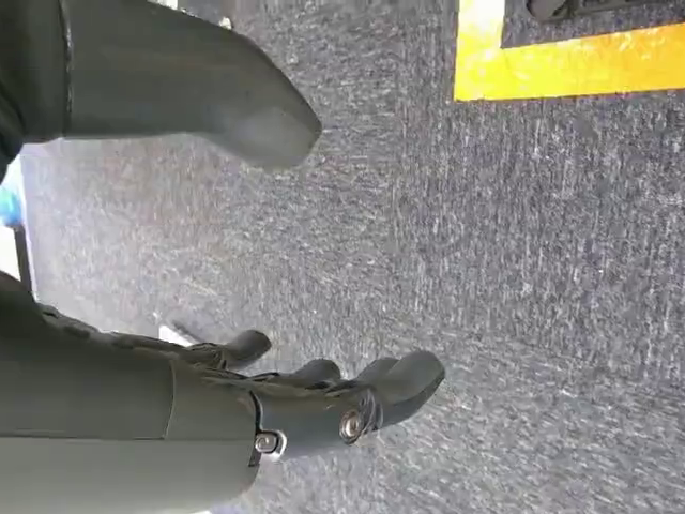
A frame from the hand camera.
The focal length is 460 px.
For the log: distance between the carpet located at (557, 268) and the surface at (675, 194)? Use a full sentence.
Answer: The actual distance between the carpet located at (557, 268) and the surface at (675, 194) is close to 6 inches.
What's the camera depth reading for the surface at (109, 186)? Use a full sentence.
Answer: The estimated depth of the surface at (109, 186) from the camera is 60 inches.
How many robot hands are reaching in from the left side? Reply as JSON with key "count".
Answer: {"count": 2}
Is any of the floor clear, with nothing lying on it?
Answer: Yes, most of it.
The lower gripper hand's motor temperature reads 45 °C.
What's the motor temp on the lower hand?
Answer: The lower hand's motor is at 45 °C.
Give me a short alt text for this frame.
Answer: Dark robot hands reach over a grey carpeted floor with a yellow marking in the corner.
